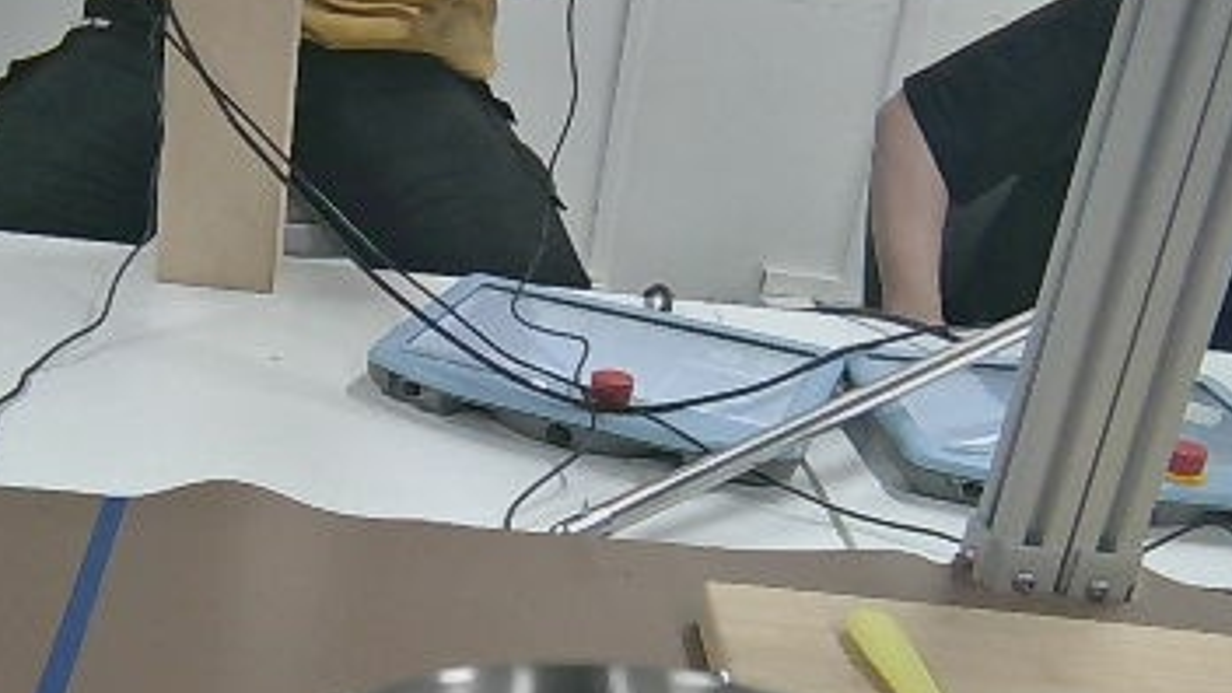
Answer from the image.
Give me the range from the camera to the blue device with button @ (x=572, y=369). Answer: Somewhere near 109.8 centimetres.
